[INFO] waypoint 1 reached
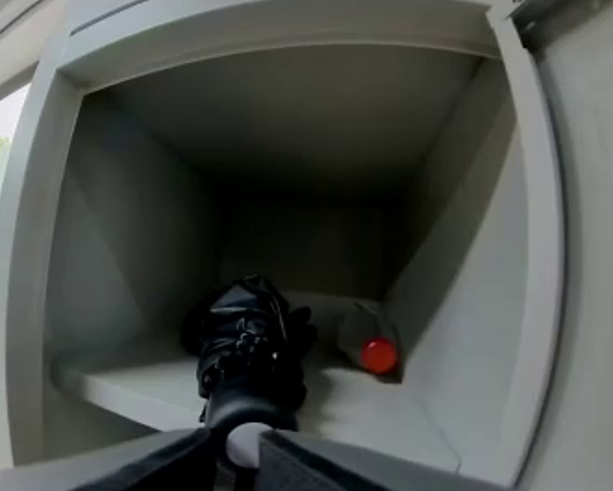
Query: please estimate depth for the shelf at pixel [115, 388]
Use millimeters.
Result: 139 millimetres.
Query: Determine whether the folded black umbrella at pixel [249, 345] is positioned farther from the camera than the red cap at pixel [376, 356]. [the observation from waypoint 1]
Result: No.
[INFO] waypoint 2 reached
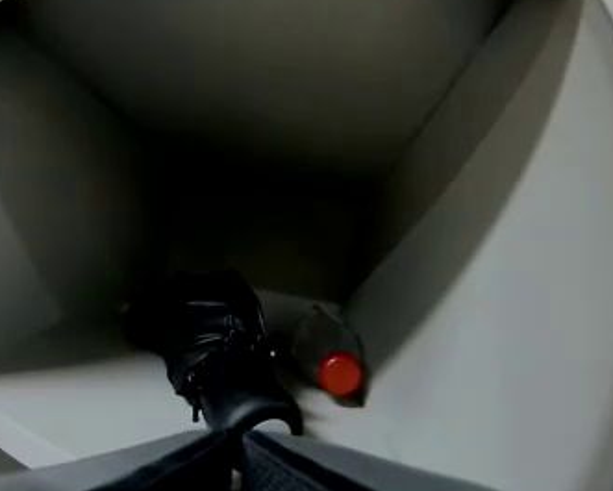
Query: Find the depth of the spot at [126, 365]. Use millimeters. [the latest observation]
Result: 169 millimetres.
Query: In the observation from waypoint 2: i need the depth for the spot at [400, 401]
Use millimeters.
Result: 163 millimetres.
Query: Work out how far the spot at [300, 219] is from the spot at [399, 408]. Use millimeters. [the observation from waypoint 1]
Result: 344 millimetres.
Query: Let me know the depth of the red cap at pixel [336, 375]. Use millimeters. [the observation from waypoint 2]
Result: 195 millimetres.
